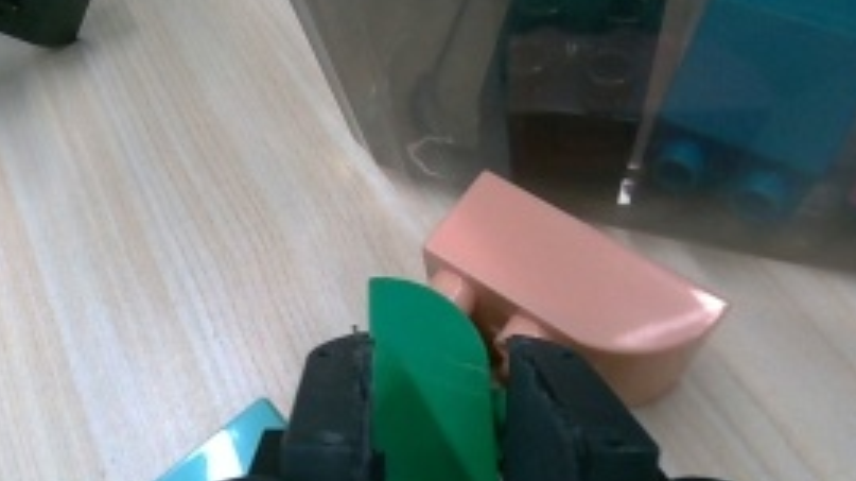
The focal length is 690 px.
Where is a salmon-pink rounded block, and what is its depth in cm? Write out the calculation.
Position in the image: (539, 275)
Edge pixels: (436, 230), (681, 367)
Size in the image = √((681 - 436)² + (367 - 230)²) = 281 px
True size ≈ 4.8 cm
Distance = focal length · true size / size in the image = 690 · 4.8 / 281 = 11.8 cm
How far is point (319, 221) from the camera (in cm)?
16.5
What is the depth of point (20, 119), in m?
0.195
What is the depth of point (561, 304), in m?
0.114
